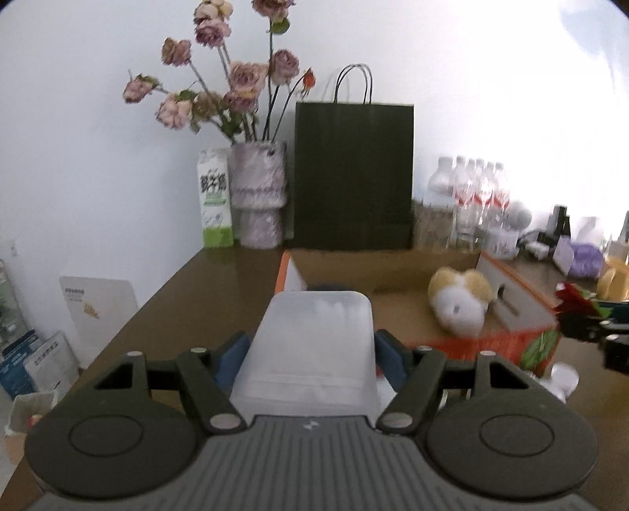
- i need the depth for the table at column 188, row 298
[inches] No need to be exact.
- It's about 18 in away.
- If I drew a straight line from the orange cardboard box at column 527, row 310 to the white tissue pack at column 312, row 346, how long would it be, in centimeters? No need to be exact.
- It comes to 34 cm.
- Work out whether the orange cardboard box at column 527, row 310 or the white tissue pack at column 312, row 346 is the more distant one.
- The orange cardboard box is deeper.
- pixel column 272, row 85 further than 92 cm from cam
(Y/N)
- N
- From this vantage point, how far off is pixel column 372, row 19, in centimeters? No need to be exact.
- It's about 54 cm away.
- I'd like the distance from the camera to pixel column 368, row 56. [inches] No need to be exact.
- Somewhere near 23 in.
